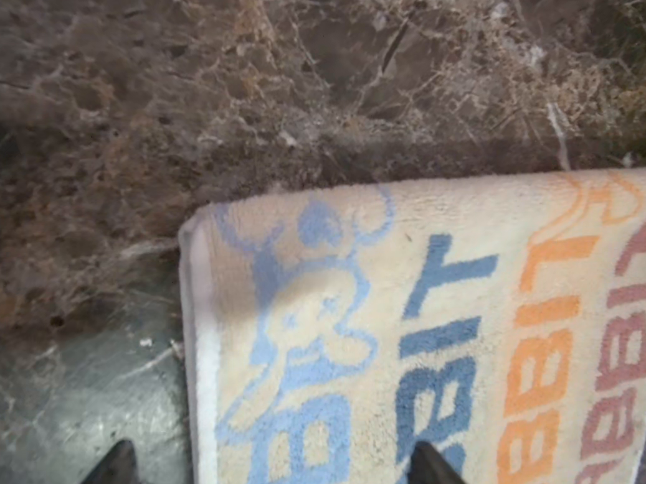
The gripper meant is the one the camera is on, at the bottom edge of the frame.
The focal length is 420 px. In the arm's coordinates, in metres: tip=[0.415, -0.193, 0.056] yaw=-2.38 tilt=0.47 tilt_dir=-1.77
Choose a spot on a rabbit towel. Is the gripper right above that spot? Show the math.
Rabbit towel: at (453, 313)
Spot straight below the gripper: (224, 393)
Offset right in the image ≈ 0.094 m
Offset up in the image ≈ 0.006 m
Image right, in the arm's axes = (cos(yaw), sin(yaw)) = (cos(-2.38), sin(-2.38)) = (-0.724, -0.690)
Image up, in the arm's axes = (-sin(yaw), cos(yaw)) = (0.690, -0.724)
Move = offset right × image right + offset up × image up = 0.094 × (-0.724, -0.690) + 0.006 × (0.690, -0.724) = (-0.064, -0.069) m
New position = tip + move = (0.415, -0.193) + (-0.064, -0.069) = (0.351, -0.262) m
Distance to move = √((-0.064)² + (-0.069)²) = 0.094 m
Lined up (within 0.02 m)? 0.094 ≥ 0.02, so no
